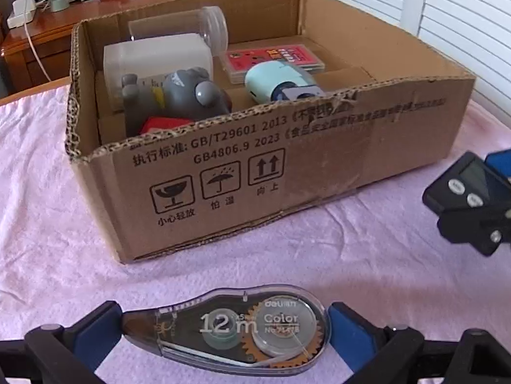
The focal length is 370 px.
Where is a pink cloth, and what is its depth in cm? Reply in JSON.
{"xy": [8, 252], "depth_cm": 20.3}
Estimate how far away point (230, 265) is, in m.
0.193
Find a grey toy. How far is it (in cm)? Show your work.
Location: (190, 95)
Edges: (123, 105), (225, 92)
Size in pixels = sqrt((225 - 123)^2 + (105 - 92)^2) = 103 px
Physical size: about 6.3 cm
Distance = focal length * physical size / size in pixels = 370 * 6.3 / 103 = 22.6 cm
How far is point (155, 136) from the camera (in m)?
0.145
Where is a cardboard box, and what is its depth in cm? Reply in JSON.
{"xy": [211, 179], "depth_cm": 17.1}
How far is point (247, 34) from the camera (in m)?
0.368
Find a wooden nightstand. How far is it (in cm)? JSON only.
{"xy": [51, 29], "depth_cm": 69.8}
